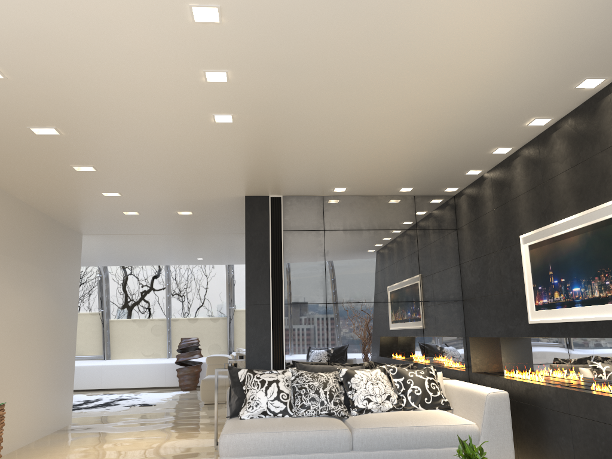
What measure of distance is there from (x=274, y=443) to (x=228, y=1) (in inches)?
140

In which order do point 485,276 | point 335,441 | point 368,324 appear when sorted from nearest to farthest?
point 335,441 < point 485,276 < point 368,324

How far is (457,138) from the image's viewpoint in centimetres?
468

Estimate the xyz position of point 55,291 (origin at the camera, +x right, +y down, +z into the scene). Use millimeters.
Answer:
(-3505, 875, 7426)

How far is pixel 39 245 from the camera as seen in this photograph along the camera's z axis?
6888 millimetres

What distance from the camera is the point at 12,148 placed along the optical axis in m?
4.65

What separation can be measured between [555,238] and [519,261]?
673 mm

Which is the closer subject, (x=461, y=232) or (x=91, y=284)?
(x=461, y=232)

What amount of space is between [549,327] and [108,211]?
545cm

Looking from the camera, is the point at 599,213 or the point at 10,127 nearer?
the point at 599,213

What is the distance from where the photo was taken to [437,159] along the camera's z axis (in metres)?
5.23

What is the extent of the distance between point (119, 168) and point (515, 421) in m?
4.58

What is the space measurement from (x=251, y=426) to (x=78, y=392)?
9.61 metres

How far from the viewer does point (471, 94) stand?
382 centimetres

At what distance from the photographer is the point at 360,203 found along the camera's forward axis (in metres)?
6.52

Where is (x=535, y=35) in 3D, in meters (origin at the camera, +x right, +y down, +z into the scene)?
(1.33, -1.12, 3.07)

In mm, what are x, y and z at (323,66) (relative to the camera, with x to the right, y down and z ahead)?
(112, -1033, 3363)

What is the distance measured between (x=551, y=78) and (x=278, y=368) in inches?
161

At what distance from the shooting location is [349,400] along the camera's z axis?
5.34 meters

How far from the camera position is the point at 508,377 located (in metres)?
5.38

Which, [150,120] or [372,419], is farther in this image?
[372,419]

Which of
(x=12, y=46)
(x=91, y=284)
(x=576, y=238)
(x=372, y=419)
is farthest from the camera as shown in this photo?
(x=91, y=284)

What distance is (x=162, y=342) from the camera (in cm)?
1367
